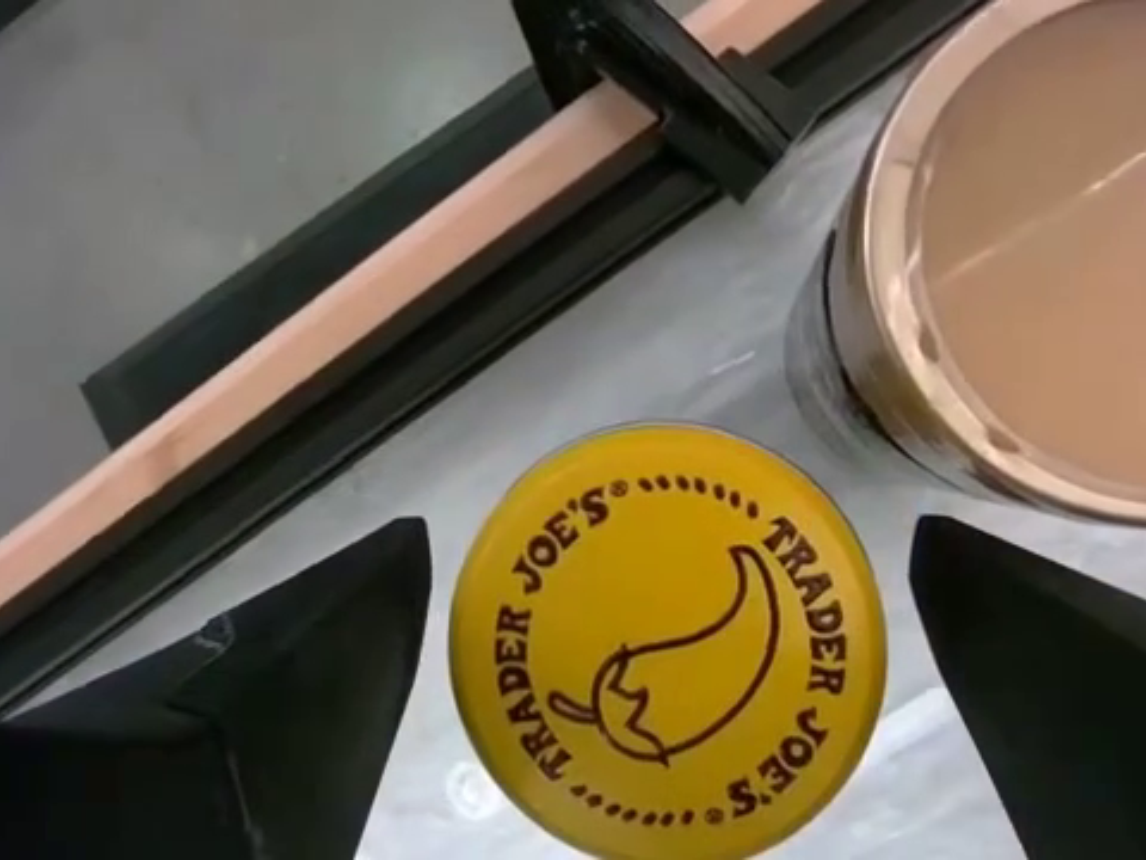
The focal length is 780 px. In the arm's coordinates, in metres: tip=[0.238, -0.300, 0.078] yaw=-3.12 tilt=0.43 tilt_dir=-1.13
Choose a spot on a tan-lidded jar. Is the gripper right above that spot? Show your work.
Tan-lidded jar: pixel (1089, 309)
Spot straight below the gripper: (690, 560)
Error right in the image ≈ 0.043 m
Error up in the image ≈ 0.029 m
Image right, in the arm's axes = (cos(yaw), sin(yaw)) = (cos(-3.12), sin(-3.12)) = (-1.000, -0.022)
Image up, in the arm's axes = (-sin(yaw), cos(yaw)) = (0.022, -1.000)
Move = error right × image right + error up × image up = 0.043 × (-1.000, -0.022) + 0.029 × (0.022, -1.000) = (-0.042, -0.030) m
Target = tip + move = (0.238, -0.300) + (-0.042, -0.030) = (0.196, -0.330) m
Length of the move = √((-0.042)² + (-0.030)²) = 0.052 m
Lined up (within 0.02 m)? 0.052 ≥ 0.02, so no
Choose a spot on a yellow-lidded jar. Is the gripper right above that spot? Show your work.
Yellow-lidded jar: pixel (672, 631)
Spot straight below the gripper: (690, 560)
Error right in the image ≈ 0.000 m
Error up in the image ≈ -0.004 m
Image right, in the arm's axes = (cos(yaw), sin(yaw)) = (cos(-3.12), sin(-3.12)) = (-1.000, -0.022)
Image up, in the arm's axes = (-sin(yaw), cos(yaw)) = (0.022, -1.000)
Move = error right × image right + error up × image up = 0.000 × (-1.000, -0.022) + (-0.004) × (0.022, -1.000) = (0.000, 0.004) m
Target = tip + move = (0.238, -0.300) + (0.000, 0.004) = (0.238, -0.296) m
Length of the move = √(0.000² + 0.004²) = 0.004 m
Lined up (within 0.02 m)? 0.004 < 0.02, so yes
